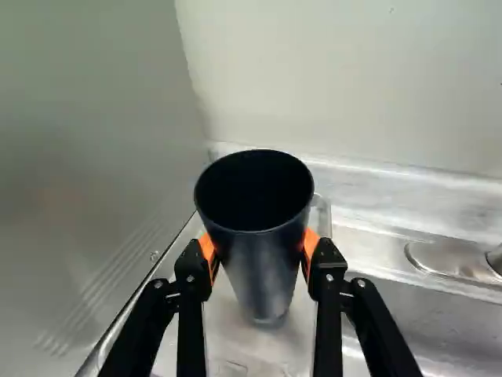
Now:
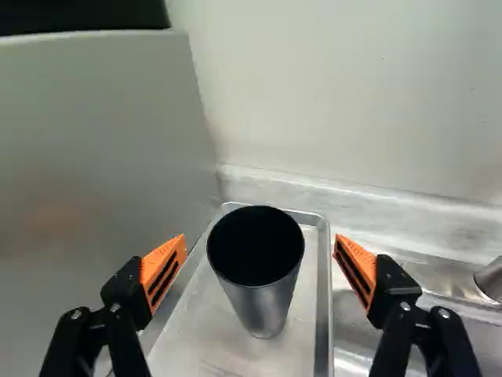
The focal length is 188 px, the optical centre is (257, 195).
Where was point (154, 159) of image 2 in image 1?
[128, 124]
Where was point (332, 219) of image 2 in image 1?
[333, 198]
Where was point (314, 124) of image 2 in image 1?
[313, 90]
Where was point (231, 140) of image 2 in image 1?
[223, 114]
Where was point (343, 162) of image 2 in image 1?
[345, 134]
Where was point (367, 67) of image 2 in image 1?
[375, 17]
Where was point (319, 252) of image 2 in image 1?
[320, 232]
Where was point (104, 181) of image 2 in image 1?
[62, 143]
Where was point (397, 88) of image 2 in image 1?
[408, 43]
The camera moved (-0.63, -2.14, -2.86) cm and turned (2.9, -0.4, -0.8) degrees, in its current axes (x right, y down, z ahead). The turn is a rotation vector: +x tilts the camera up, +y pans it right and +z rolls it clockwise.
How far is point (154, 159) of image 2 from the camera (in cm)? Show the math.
Same point in image 1: (128, 124)
Lens distortion: small
Corrected for the turn = (128, 124) rotated by (-2.9, 0.4, 0.8) degrees = (133, 133)
Shift in y = 133 - 159 = -26 px
Pixels from centre = 133 - 195 = -62 px
Depth = (focal length * move down - pixels from centre * move ahead) / shift = (188 * (-2.14) - (-62) * (-2.86)) / (-26) = (-402.32 - 177.32) / (-26) = -579.64 / (-26) = 22.3 cm
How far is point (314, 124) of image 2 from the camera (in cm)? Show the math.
Same point in image 1: (313, 90)
Lens distortion: small
Corrected for the turn = (313, 90) rotated by (-2.9, 0.4, 0.8) degrees = (314, 103)
Shift in y = 103 - 124 = -21 px
Pixels from centre = 103 - 195 = -92 px
Depth = (focal length * move down - pixels from centre * move ahead) / shift = (188 * (-2.14) - (-92) * (-2.86)) / (-21) = (-402.32 - 263.12) / (-21) = -665.44 / (-21) = 31.7 cm
